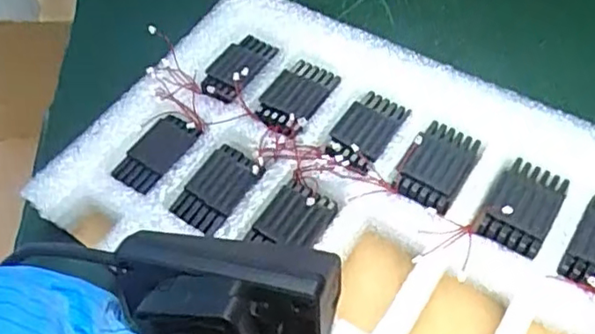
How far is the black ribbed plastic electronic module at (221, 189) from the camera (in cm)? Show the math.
Edges: (244, 155), (187, 223)
Physical size ≈ 3.6 cm
Size in the image = √((244 - 187)² + (223 - 155)²) = 89 px
Focal length ≈ 610 px
Depth = focal length × physical size / size in the image = 610 × 3.6 / 89 = 24.7 cm
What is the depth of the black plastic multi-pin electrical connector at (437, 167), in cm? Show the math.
Edges: (460, 132), (417, 202)
Physical size ≈ 3.3 cm
Size in the image = √((460 - 417)² + (202 - 132)²) = 82 px
Depth = focal length × physical size / size in the image = 610 × 3.3 / 82 = 24.5 cm
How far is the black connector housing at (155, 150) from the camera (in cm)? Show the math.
Edges: (185, 122), (124, 184)
Physical size ≈ 3.7 cm
Size in the image = √((185 - 124)² + (184 - 122)²) = 87 px
Depth = focal length × physical size / size in the image = 610 × 3.7 / 87 = 25.9 cm
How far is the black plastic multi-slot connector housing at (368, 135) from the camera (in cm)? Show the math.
Edges: (388, 98), (344, 159)
Physical size ≈ 3.2 cm
Size in the image = √((388 - 344)² + (159 - 98)²) = 75 px
Depth = focal length × physical size / size in the image = 610 × 3.2 / 75 = 26.0 cm
